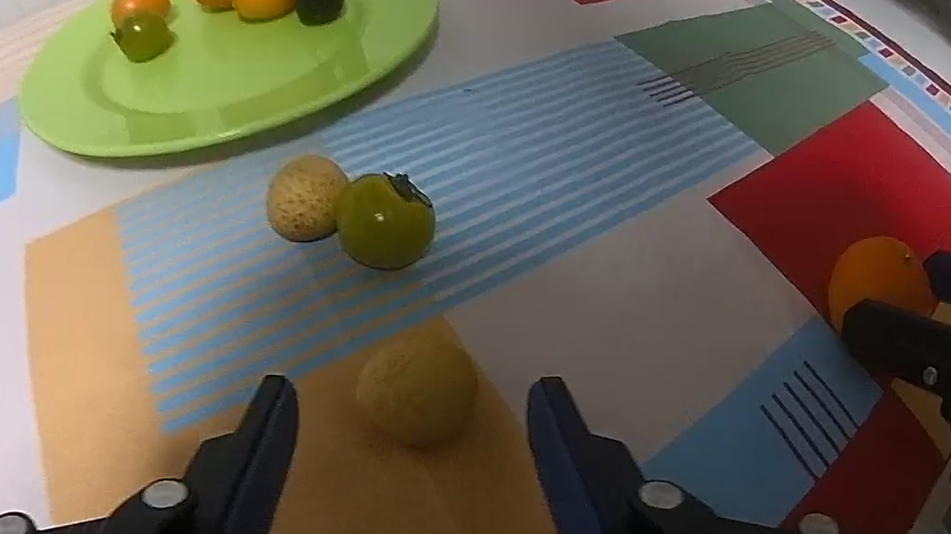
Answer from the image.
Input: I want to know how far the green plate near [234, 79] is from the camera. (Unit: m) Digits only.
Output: 0.239
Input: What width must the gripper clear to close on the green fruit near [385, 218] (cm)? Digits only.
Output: 2.8
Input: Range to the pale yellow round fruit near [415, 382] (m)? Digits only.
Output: 0.124
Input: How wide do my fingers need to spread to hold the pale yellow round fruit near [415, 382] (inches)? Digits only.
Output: 1.1
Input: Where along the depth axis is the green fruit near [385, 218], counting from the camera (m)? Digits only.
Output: 0.155
